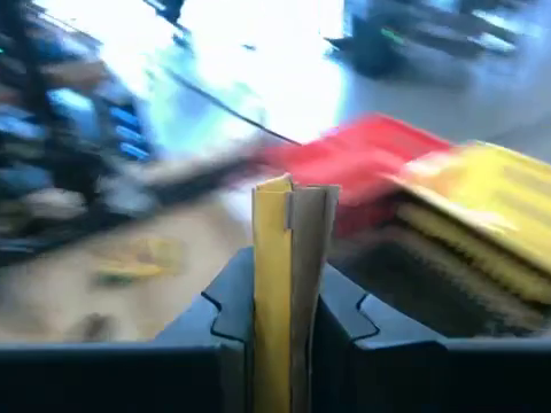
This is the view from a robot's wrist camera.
the yellow-and-green crayon box located at [290, 248] depth value = 2.8 inches
point [87, 297] distance to camera = 18.8 inches
far object point [75, 355] vs point [346, 248] = Point [346, 248]
point [512, 123] range from camera = 90.0 inches
